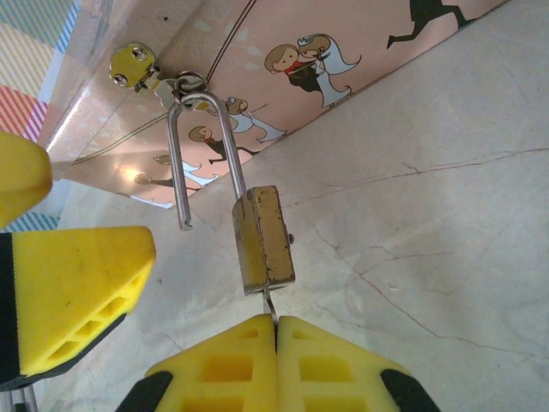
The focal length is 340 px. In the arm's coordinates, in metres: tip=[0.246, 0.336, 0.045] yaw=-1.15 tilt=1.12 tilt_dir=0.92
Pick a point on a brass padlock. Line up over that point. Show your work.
Brass padlock: pixel (262, 240)
Going straight down, the gripper lands at: (345, 340)
Offset right in the image ≈ 0.010 m, ignoring height (the point only appears left of the landing spot because of the viewpoint)
Offset up in the image ≈ 0.021 m
Image right, in the arm's axes = (cos(yaw), sin(yaw)) = (cos(-1.15), sin(-1.15)) = (0.408, -0.913)
Image up, in the arm's axes = (-sin(yaw), cos(yaw)) = (0.913, 0.408)
Move = offset right * image right + offset up * image up = 0.010 * (0.408, -0.913) + 0.021 * (0.913, 0.408) = (0.023, -0.001) m
New position = tip + move = (0.246, 0.336) + (0.023, -0.001) = (0.269, 0.335) m
Length of the move = sqrt(0.023^2 + (-0.001)^2) = 0.023 m
Lined up before the move (within 0.02 m)? 0.023 >= 0.02, so no
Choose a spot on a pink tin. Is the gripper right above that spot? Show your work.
Pink tin: pixel (360, 51)
Going straight down, the gripper lands at: (345, 340)
Offset right in the image ≈ 0.032 m
Offset up in the image ≈ 0.094 m
Image right, in the arm's axes = (cos(yaw), sin(yaw)) = (cos(-1.15), sin(-1.15)) = (0.408, -0.913)
Image up, in the arm's axes = (-sin(yaw), cos(yaw)) = (0.913, 0.408)
Move = offset right * image right + offset up * image up = 0.032 * (0.408, -0.913) + 0.094 * (0.913, 0.408) = (0.099, 0.009) m
New position = tip + move = (0.246, 0.336) + (0.099, 0.009) = (0.345, 0.345) m
Length of the move = sqrt(0.099^2 + 0.009^2) = 0.099 m
Lined up (within 0.02 m)? 0.099 >= 0.02, so no
